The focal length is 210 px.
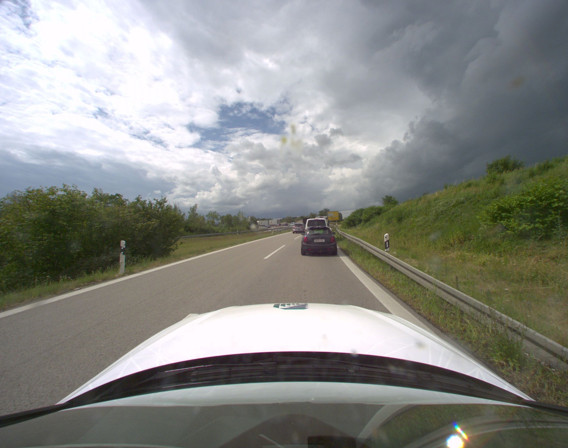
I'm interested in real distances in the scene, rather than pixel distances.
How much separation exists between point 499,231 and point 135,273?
15.3 m

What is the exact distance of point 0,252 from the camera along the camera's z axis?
9.69 metres

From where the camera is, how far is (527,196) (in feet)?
28.4

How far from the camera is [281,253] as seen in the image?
36.8ft

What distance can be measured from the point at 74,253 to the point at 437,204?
83.7ft

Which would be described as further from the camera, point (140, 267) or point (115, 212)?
point (115, 212)

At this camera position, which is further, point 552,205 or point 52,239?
point 52,239

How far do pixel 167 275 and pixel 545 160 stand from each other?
26.1 meters

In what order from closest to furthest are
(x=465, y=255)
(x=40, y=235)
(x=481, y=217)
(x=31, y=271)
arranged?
(x=465, y=255), (x=31, y=271), (x=40, y=235), (x=481, y=217)

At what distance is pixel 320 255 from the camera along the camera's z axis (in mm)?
10259

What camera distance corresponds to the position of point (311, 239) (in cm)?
1009

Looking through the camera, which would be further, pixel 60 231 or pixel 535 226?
pixel 60 231

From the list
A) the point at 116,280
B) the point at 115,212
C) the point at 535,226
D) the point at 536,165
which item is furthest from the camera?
the point at 536,165

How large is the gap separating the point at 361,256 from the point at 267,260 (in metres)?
4.00

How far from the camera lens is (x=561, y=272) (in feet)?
16.5

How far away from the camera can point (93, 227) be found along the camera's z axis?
41.0 feet

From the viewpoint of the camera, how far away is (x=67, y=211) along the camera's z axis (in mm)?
9888

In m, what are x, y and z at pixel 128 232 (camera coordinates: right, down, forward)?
(-9.36, 0.56, 12.43)

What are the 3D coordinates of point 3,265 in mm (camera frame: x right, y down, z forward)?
(-11420, 1702, 8522)

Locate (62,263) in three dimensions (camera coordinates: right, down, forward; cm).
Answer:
(-1188, 211, 1121)

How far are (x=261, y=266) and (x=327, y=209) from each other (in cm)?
7296

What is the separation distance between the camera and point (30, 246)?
31.4ft

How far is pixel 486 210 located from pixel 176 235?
19.6 meters
